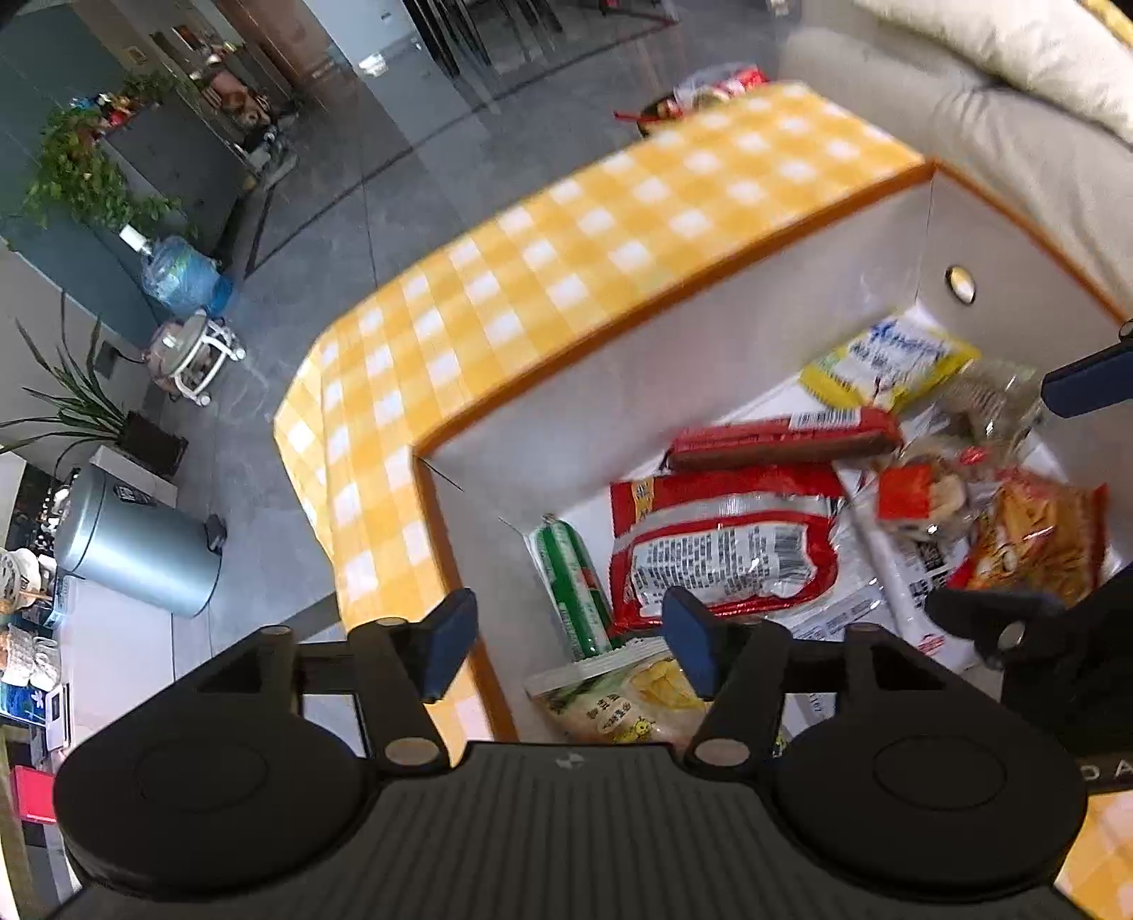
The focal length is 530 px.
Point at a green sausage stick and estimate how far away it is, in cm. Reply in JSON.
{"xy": [572, 588], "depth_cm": 25.9}
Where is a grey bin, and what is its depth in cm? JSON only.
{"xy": [135, 545], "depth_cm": 84.4}
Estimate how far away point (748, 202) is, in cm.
36.1
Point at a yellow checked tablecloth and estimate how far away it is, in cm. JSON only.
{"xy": [567, 269], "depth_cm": 39.8}
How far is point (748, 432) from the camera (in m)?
0.242
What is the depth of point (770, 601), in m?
0.213
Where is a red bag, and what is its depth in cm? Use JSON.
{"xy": [723, 560], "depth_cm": 22.1}
